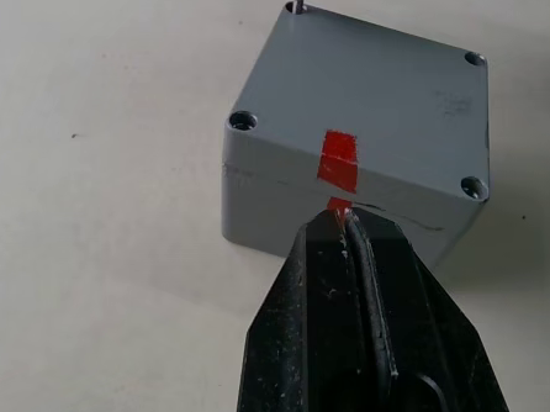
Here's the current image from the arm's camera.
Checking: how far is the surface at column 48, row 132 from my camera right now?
0.204 m, roughly.
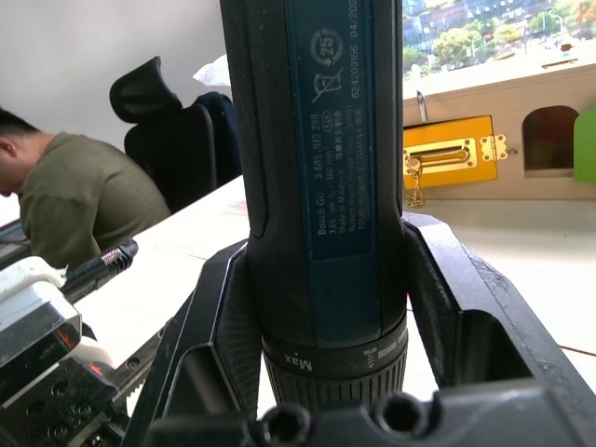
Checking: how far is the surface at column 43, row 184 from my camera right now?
0.808 m, roughly.
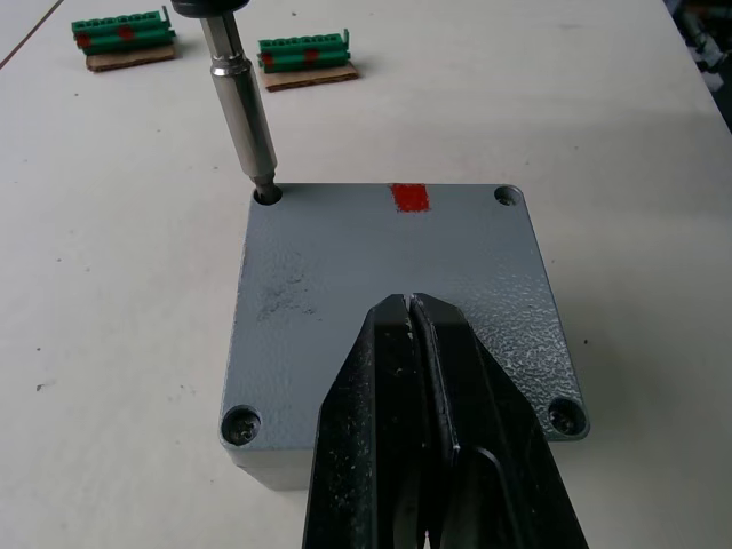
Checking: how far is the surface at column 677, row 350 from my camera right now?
0.167 m, roughly.
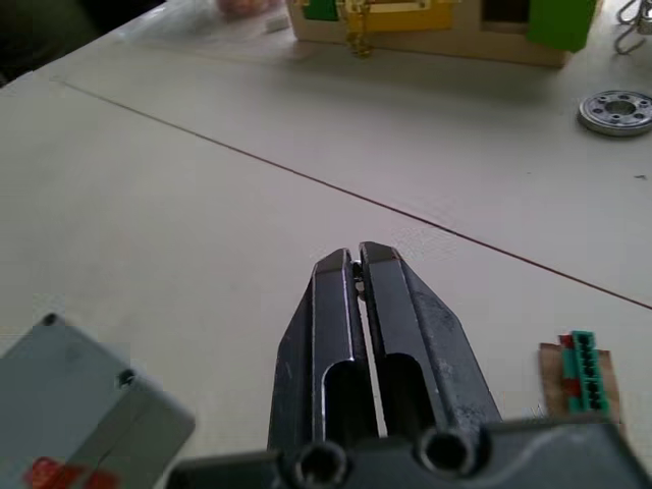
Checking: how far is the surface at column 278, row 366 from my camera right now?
0.068 m, roughly.
